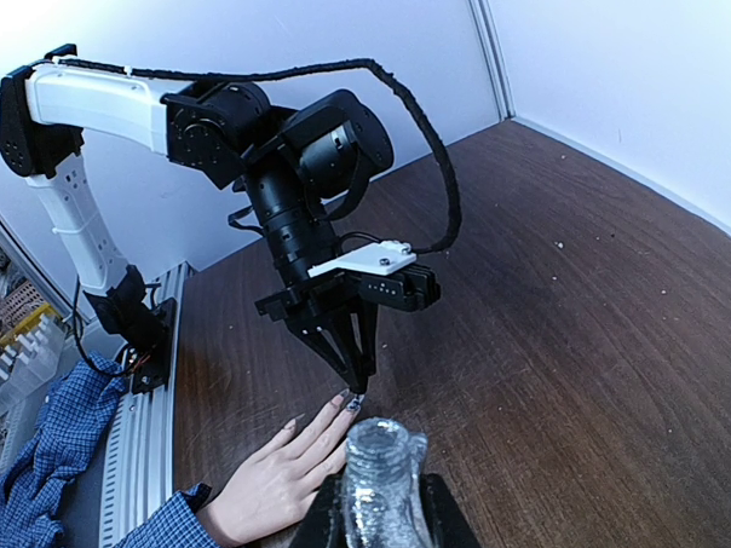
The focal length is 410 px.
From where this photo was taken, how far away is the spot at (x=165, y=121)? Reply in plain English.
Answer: Approximately 273 mm.
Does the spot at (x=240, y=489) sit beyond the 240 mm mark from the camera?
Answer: yep
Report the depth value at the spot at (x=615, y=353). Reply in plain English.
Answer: 325 mm or so.
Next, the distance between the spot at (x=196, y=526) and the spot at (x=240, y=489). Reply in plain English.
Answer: Close to 56 mm.
